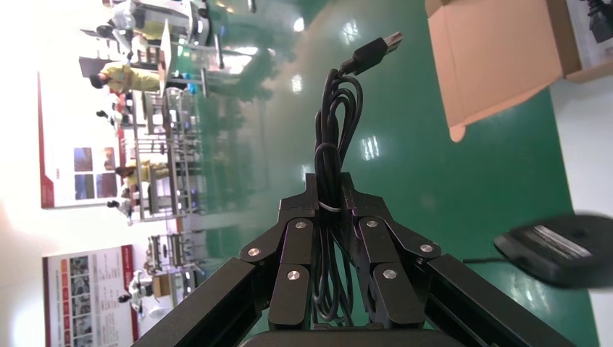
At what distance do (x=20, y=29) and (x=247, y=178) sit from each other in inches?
155.30

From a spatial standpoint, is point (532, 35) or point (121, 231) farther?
point (121, 231)

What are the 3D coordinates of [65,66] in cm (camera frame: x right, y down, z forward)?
(-304.3, -135.5, 396.8)

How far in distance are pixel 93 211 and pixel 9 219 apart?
85.1 cm

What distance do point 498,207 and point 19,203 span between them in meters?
4.997

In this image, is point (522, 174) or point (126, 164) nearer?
point (522, 174)

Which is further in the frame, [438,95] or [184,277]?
[184,277]

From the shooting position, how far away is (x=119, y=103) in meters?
3.585

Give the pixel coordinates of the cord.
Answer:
(334,138)

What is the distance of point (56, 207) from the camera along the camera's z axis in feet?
12.764

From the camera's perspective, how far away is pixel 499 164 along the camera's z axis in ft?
1.778

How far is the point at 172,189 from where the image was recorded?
368.8cm

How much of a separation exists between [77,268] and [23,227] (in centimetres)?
77.8

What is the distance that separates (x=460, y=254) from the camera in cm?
61.5

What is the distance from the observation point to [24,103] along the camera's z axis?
3830 mm

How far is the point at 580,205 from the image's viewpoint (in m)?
0.445

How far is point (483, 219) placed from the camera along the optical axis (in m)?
0.572

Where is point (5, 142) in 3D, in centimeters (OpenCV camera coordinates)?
(-360.3, -37.3, 375.6)
